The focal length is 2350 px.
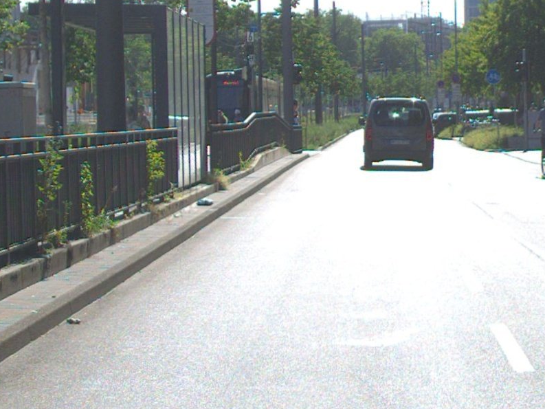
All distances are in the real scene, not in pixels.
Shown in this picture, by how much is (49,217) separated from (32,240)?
0.89m

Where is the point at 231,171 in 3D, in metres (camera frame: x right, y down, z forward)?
(-0.70, -0.55, 40.12)

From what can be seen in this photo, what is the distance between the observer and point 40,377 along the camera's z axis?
1331 cm

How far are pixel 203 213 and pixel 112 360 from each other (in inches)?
635

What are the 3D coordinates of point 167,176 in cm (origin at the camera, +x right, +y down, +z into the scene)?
(-128, -34, 2878)

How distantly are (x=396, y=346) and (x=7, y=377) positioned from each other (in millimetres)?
2943

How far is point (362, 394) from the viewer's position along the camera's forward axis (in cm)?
1269

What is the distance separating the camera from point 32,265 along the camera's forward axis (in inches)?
716

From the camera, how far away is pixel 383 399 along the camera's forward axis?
41.0 feet

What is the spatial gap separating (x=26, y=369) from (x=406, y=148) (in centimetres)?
4580

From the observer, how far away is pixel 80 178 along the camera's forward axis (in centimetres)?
2096

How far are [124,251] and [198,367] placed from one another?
9.10m

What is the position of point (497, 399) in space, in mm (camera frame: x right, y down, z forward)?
(1197, 1026, 12495)

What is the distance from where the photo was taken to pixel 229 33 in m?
42.9

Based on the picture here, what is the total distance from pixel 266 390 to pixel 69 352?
219cm

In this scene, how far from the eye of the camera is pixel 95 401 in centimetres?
1225

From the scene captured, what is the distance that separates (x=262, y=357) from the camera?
14458 millimetres

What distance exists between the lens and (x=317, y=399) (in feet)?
40.9
